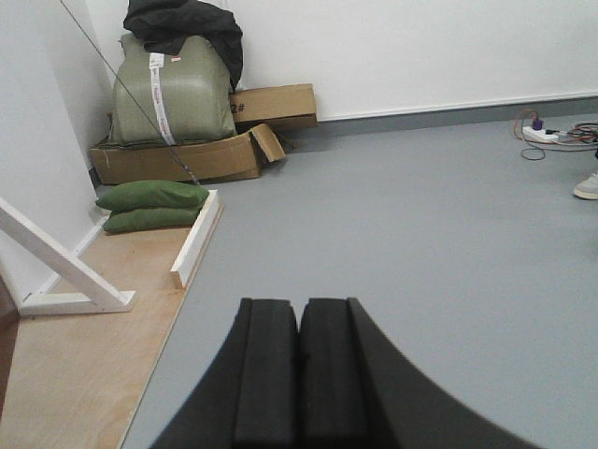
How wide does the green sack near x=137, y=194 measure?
0.12 m
